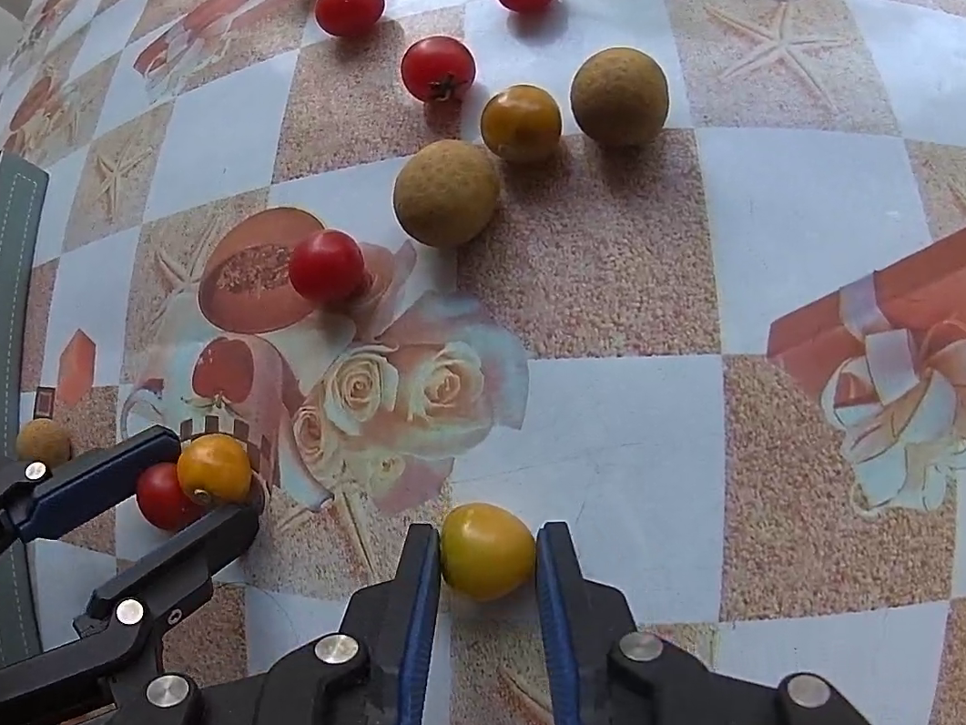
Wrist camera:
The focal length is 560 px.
Prompt: Can you estimate how wide the tan round fruit at (444, 197) actually is in cm? Just the number.
Response: 2.5

Prompt: What's the depth to the red tomato at (349, 7) in cm? Just the number.
Response: 15.0

